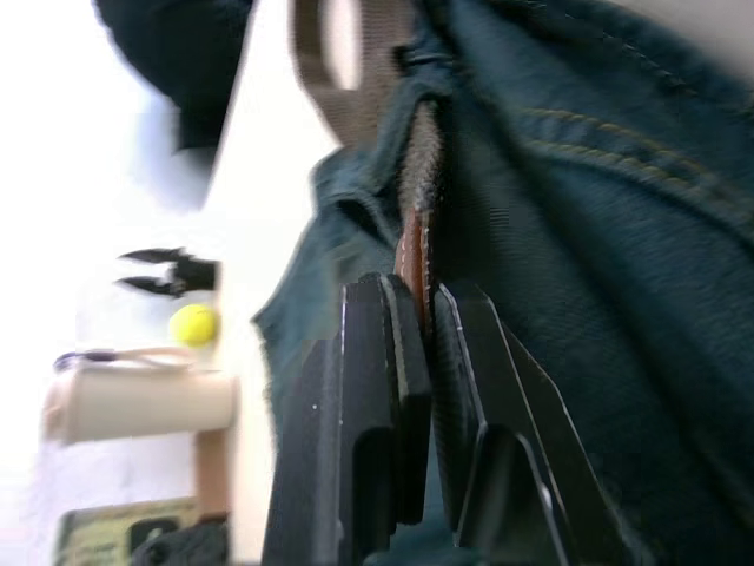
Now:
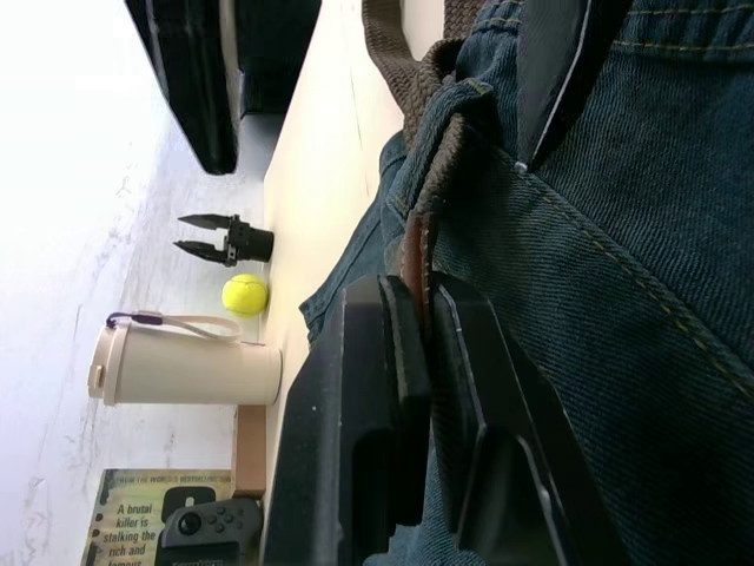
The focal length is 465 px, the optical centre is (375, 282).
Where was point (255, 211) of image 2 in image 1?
[196, 243]
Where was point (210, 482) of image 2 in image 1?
[174, 511]
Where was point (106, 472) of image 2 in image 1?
[66, 514]
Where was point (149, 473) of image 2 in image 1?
[111, 510]
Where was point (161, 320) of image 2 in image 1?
[114, 356]
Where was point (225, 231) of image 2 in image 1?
[173, 264]
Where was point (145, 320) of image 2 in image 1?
[98, 357]
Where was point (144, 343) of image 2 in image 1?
[98, 381]
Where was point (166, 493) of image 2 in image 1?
[130, 528]
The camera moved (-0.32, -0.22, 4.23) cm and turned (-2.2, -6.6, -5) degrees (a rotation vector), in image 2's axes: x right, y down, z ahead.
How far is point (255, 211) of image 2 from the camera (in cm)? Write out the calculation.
In image 1: (196, 243)
Lens distortion: small
Corrected for the turn = (196, 243) rotated by (2.2, 6.6, 5) degrees = (259, 214)
Parallax in x = 259 - 255 = 4 px, too small to triangulate
Depth by eye ≈ 83.3 cm
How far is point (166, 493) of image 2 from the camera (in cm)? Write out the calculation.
In image 1: (130, 528)
Lens distortion: small
Corrected for the turn = (130, 528) rotated by (2.2, 6.6, 5) degrees = (180, 475)
Parallax in y = 475 - 493 = -18 px
Pixels from centre = 475 - 282 = 193 px
Depth = (focal length * move down - pixels from centre * move ahead) / parallax = (465 * (-0.22) - 193 * 4.23) / (-18) = (-102.3 - 816.39) / (-18) = -918.69 / (-18) = 51.0 cm
